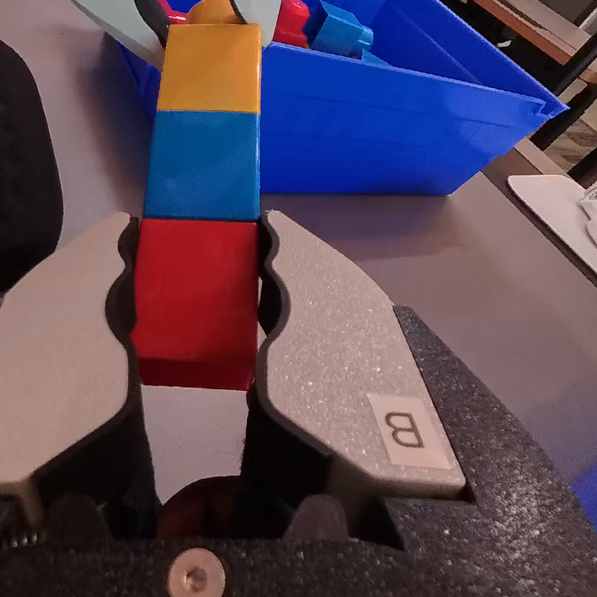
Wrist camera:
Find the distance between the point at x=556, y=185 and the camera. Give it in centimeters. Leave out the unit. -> 59
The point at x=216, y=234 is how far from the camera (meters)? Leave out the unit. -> 0.12
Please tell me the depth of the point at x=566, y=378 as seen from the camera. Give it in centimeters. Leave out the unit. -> 36
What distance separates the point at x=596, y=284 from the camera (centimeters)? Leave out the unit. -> 48
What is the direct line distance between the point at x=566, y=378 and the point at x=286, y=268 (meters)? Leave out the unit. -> 0.31
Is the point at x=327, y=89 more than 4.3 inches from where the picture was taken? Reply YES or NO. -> YES
